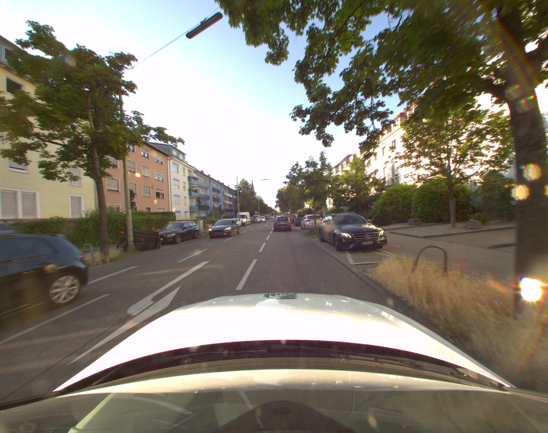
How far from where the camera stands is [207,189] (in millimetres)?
54134

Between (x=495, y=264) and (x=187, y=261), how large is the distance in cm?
886

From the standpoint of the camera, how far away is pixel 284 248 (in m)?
9.51

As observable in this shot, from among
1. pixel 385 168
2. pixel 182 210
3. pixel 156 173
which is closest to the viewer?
pixel 385 168

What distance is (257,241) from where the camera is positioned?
12348 mm

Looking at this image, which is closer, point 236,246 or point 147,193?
point 236,246

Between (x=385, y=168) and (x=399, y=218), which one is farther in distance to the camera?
(x=385, y=168)

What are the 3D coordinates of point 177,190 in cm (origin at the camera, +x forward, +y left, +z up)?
(3766, 1837, 452)

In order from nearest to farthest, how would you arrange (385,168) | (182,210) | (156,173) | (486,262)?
(486,262) < (385,168) < (156,173) < (182,210)

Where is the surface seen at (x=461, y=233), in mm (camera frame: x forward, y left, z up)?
(10136, -9084, -870)

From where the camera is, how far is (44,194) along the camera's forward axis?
53.4ft

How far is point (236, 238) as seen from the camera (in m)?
14.6

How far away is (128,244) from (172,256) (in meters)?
3.41

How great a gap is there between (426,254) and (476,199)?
1341cm

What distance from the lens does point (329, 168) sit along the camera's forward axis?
16127mm

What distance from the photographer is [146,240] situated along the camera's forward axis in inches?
430

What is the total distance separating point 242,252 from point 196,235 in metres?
8.76

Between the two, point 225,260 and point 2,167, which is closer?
point 225,260

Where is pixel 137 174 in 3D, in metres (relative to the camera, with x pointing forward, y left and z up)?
(27.15, 18.57, 5.32)

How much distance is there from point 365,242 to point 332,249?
1811mm

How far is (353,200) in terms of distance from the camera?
959 inches

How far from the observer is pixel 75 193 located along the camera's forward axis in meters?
18.8

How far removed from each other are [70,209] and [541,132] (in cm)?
2676
